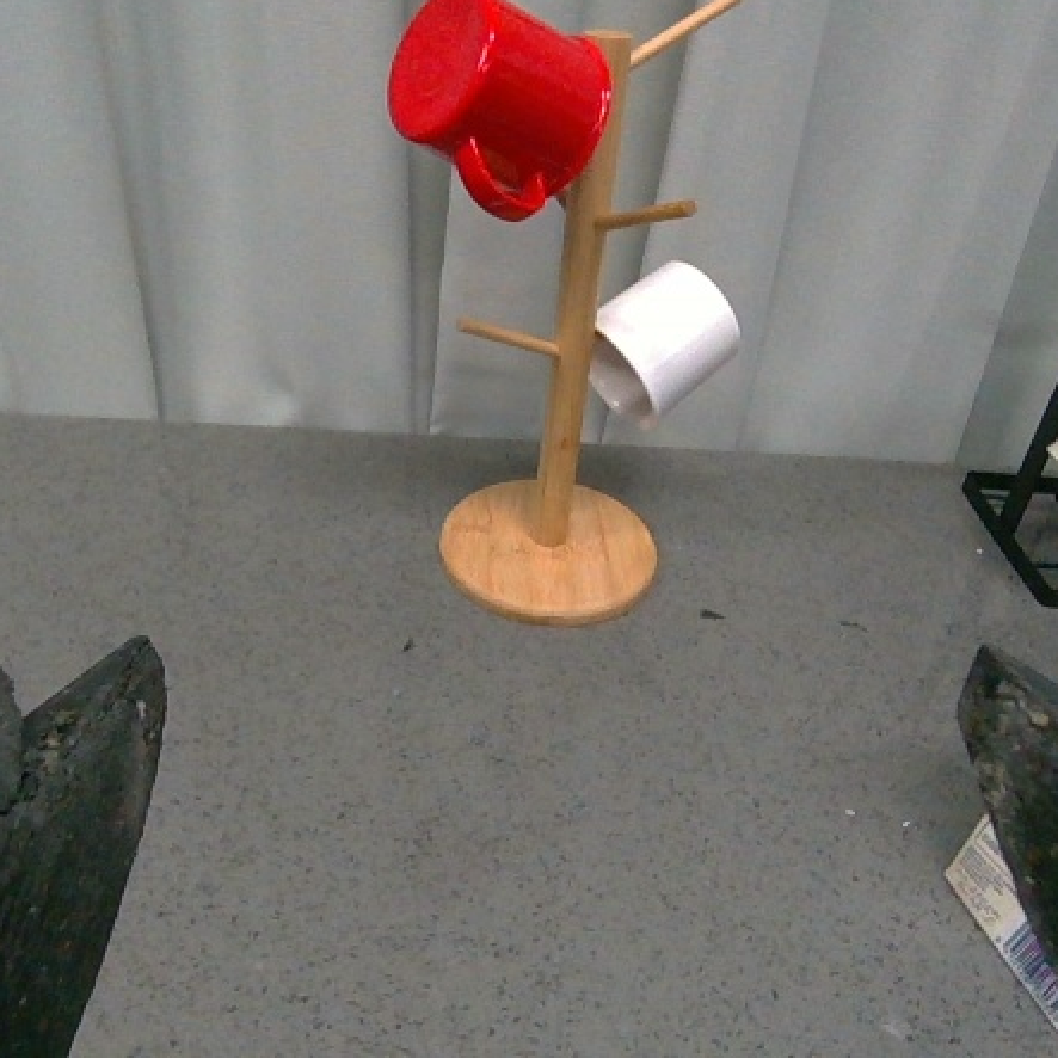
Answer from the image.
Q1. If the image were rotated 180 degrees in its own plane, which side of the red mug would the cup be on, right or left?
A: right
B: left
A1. B

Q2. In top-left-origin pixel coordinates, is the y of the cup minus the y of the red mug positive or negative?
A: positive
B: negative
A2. A

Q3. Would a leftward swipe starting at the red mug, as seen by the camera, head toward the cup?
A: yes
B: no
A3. B

